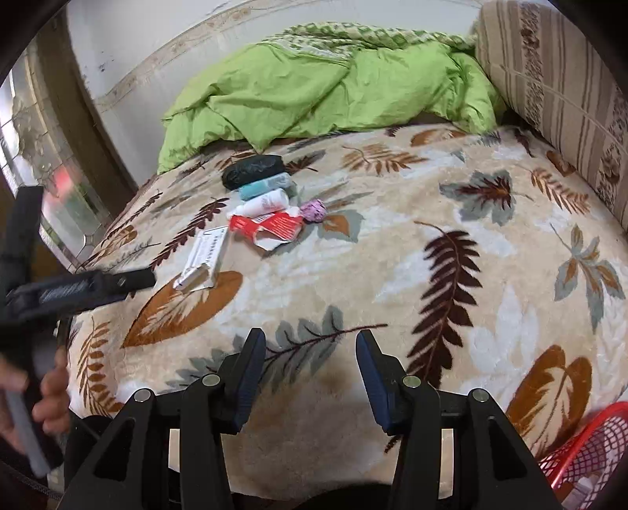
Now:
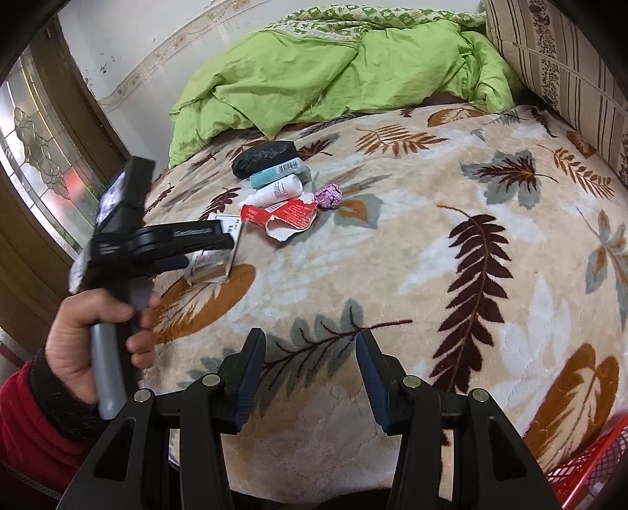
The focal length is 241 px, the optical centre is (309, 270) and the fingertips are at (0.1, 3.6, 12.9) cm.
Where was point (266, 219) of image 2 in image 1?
[254, 229]
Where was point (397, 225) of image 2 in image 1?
[376, 239]
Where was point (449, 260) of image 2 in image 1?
[422, 272]
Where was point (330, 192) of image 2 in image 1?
[315, 206]
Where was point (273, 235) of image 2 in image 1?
[260, 245]
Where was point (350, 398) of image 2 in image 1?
[331, 394]
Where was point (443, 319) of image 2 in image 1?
[416, 323]
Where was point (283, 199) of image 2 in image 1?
[270, 211]
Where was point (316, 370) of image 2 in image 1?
[300, 368]
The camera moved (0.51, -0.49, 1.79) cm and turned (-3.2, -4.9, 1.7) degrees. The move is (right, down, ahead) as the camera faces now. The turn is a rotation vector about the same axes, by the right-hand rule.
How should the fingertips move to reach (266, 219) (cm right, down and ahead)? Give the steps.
Same point in image 1: (254, 229)
Lens distortion: small
Without the rotation = (254, 229) rotated by (3.2, 4.9, -1.7) degrees = (273, 217)
Shift in x = 273 - 266 = 7 px, too small to triangulate
Depth ~ 24.6 cm
Right of the camera ~ -4.5 cm
Down from the camera ~ -5.4 cm
From the fingertips = (right, down, depth) - fingertips = (-4.5, -5.4, 24.6) - (0.1, 3.6, 12.9) = (-4.6, -9.0, 11.7) cm
Is that point where the fingertips would close? no
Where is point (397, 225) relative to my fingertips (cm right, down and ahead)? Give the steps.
Same point in image 1: (376, 239)
Lens distortion: small
Without the rotation = (376, 239) rotated by (3.2, 4.9, -1.7) degrees = (398, 222)
Shift in y = 222 - 225 = -3 px, too small to triangulate
Depth ~ 22.2 cm
Right of the camera ~ 8.6 cm
Down from the camera ~ -4.4 cm
From the fingertips = (right, down, depth) - fingertips = (8.6, -4.4, 22.2) - (0.1, 3.6, 12.9) = (8.5, -8.0, 9.3) cm
Is that point where the fingertips would close? no
